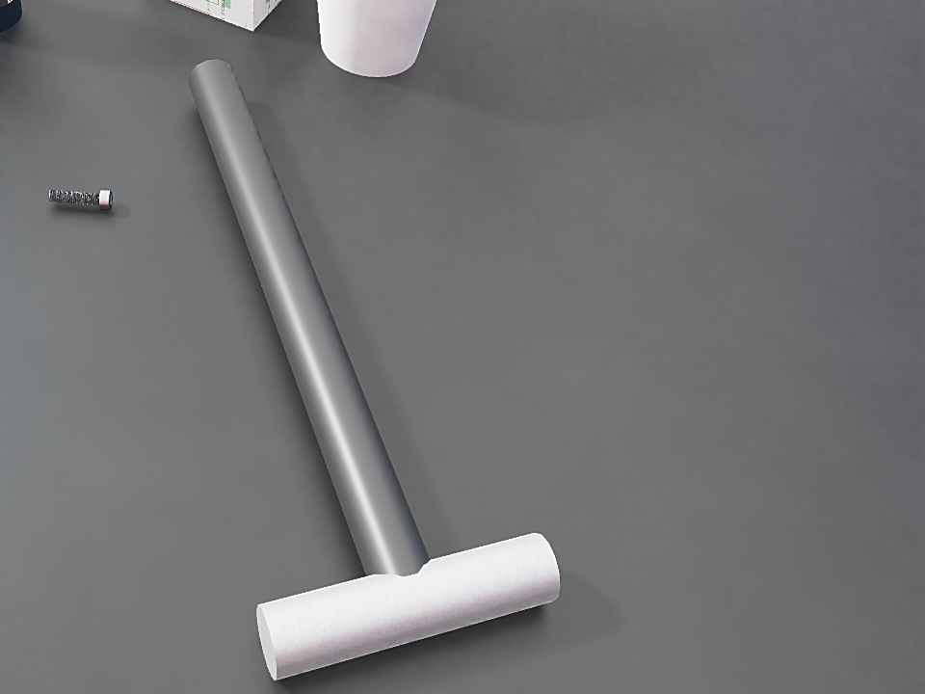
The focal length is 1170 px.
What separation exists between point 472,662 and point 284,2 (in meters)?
0.42

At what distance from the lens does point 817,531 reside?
19.76 inches

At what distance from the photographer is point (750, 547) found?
1.610 ft

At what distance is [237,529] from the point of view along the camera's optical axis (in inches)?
17.99

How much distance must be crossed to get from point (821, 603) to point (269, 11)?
439mm

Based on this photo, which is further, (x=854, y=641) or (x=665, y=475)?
(x=665, y=475)

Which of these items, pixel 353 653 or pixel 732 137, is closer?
pixel 353 653

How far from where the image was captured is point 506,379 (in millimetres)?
528

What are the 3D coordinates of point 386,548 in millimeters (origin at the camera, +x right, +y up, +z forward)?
(-28, -75, 434)

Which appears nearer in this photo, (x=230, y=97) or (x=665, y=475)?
(x=665, y=475)

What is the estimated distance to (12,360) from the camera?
49.0cm

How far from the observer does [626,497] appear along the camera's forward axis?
497mm

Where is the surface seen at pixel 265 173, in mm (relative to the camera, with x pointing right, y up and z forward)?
(-93, 82, 552)

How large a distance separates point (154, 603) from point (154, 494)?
47mm

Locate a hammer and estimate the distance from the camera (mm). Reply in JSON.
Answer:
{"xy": [349, 446], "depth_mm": 461}

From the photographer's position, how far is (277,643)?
0.40m

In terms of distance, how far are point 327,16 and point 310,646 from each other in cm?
36.1

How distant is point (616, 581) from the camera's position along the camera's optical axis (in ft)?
1.54
